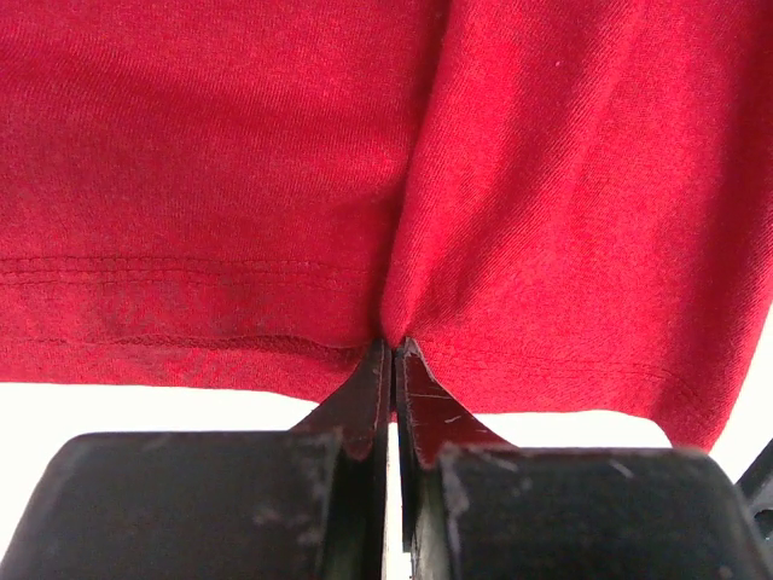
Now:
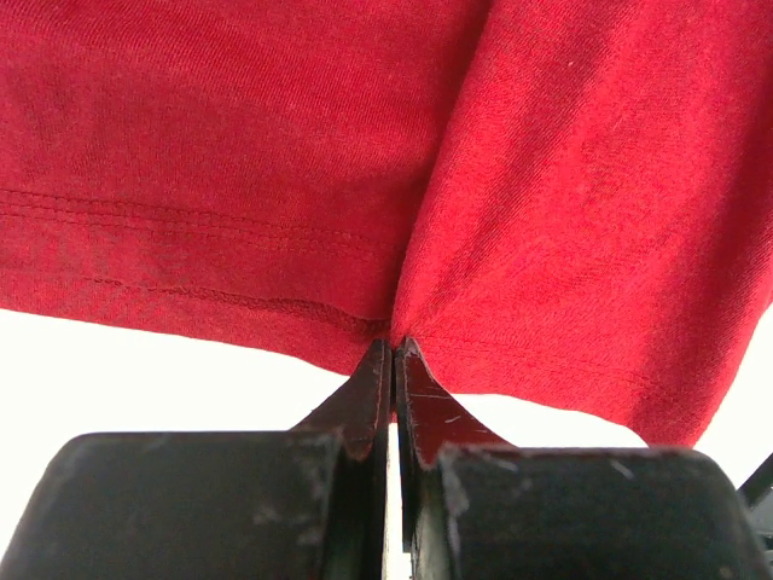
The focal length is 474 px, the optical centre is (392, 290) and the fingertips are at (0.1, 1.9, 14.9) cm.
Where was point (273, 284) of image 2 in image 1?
[232, 322]
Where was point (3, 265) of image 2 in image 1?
out of view
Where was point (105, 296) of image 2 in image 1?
[52, 355]
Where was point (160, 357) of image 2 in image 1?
[121, 408]
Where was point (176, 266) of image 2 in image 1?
[124, 316]
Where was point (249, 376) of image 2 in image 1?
[221, 416]
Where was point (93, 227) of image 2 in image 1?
[25, 286]
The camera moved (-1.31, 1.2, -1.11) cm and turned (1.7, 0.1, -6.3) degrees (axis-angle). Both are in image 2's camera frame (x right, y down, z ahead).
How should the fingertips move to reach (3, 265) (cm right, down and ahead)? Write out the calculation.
Same point in image 1: out of view, so can't triangulate
Depth by eye ≈ 13.5 cm
Right of the camera ≈ -11.3 cm
Down from the camera ≈ -0.7 cm
From the fingertips = (right, down, depth) − fingertips = (-11.3, -0.7, 13.5) − (0.1, 1.9, 14.9) = (-11.4, -2.6, -1.4) cm
If I closed now, would that point be between the fingertips? no
